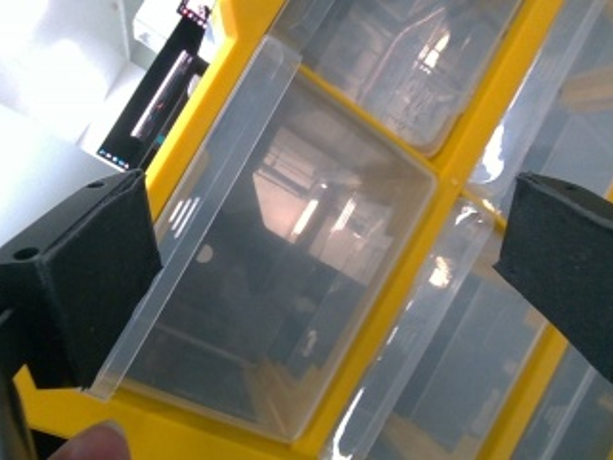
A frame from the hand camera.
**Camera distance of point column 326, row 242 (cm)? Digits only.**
15.2

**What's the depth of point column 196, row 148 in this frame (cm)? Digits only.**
12.5

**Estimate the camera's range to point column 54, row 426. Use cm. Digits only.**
10.0

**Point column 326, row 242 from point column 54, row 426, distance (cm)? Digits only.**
9.6

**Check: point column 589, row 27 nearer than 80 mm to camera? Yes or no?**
no

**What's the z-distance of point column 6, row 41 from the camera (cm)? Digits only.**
244.4

